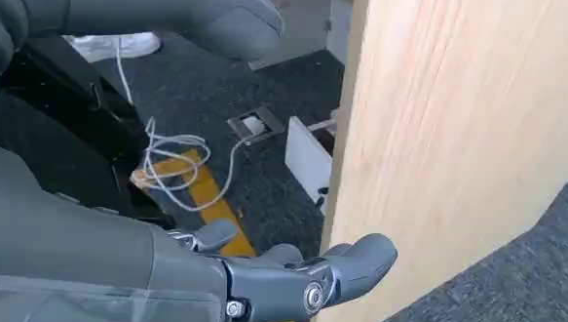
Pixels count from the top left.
### Does the spot at pixel 467,226 lie beyond 200 millimetres of the camera?
Yep.

### what's the real distance the spot at pixel 357,193 to the spot at pixel 467,226
No need to be exact.
Approx. 296 millimetres.

### The spot at pixel 288,76 from the spot at pixel 468,57, distance? No need to be exact.
Approx. 809 millimetres.

